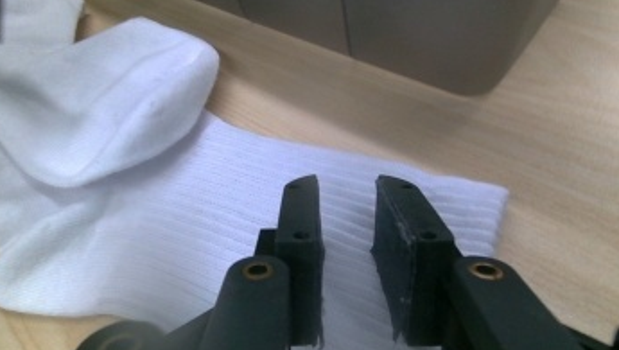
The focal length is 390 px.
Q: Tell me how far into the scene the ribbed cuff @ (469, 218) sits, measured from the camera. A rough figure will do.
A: 11 centimeters.
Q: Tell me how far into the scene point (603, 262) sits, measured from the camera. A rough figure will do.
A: 10 centimeters.
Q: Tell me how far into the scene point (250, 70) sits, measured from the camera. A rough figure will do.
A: 17 centimeters.
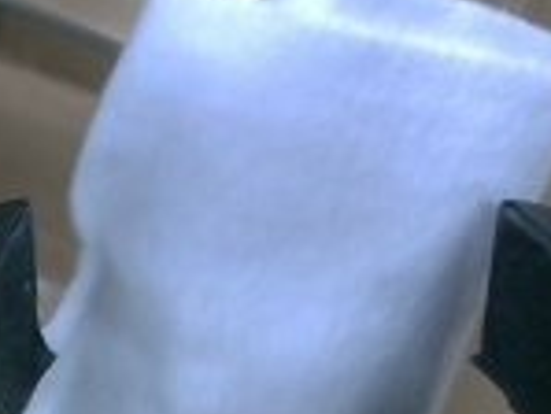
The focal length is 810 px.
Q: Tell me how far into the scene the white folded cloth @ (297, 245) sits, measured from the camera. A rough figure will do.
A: 10 centimeters.
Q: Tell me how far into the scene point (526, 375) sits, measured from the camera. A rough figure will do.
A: 9 centimeters.
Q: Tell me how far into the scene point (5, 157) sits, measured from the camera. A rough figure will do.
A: 19 centimeters.
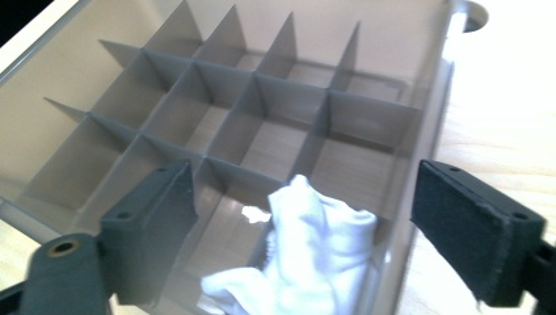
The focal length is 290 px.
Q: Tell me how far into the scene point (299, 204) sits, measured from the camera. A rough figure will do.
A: 15 centimeters.
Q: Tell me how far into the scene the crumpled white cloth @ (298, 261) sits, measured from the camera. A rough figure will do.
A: 14 centimeters.
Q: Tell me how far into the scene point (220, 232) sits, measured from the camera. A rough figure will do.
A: 21 centimeters.
